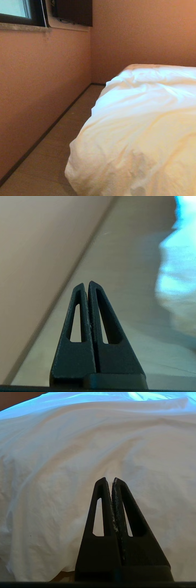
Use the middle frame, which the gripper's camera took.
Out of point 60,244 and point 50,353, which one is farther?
point 60,244

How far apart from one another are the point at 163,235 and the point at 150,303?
27.46 inches

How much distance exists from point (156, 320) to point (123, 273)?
420 mm

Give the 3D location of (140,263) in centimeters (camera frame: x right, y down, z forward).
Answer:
(28.9, -21.2, 126.6)

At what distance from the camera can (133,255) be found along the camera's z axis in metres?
1.336

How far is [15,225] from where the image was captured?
715 mm

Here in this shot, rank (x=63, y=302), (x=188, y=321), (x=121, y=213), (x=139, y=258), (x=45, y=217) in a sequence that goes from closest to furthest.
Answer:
(x=188, y=321) → (x=45, y=217) → (x=63, y=302) → (x=139, y=258) → (x=121, y=213)

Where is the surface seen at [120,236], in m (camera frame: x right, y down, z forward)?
(0.187, -0.490, 1.553)

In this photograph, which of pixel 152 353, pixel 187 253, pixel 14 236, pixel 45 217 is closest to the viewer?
pixel 187 253

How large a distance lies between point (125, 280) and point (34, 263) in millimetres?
591

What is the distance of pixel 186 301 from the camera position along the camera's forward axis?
54.2 cm

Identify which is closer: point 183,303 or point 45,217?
point 183,303

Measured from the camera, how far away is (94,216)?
5.485 ft

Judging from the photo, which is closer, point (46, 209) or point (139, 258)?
point (46, 209)

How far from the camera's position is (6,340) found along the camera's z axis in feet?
2.332

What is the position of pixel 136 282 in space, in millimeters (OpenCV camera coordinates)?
(231, -72, 1142)

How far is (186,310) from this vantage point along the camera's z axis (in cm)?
56.1

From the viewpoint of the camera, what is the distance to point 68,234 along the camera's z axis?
1.190 m

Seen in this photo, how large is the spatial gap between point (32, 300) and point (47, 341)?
231 mm

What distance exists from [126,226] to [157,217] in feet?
0.893

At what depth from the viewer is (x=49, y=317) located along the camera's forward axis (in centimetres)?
101.4

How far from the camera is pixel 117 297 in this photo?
42.20 inches

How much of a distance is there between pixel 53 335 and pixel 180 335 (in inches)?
24.29
